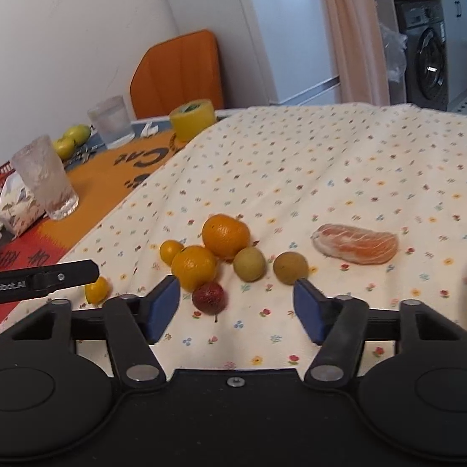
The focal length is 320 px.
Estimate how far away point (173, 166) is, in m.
0.447
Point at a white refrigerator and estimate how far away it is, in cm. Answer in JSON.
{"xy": [256, 14], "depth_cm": 82.7}
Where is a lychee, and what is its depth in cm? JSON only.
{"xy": [209, 298], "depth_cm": 23.2}
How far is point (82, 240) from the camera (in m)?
0.372
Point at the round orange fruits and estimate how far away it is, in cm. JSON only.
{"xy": [226, 236], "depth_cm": 26.4}
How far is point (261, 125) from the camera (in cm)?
50.4
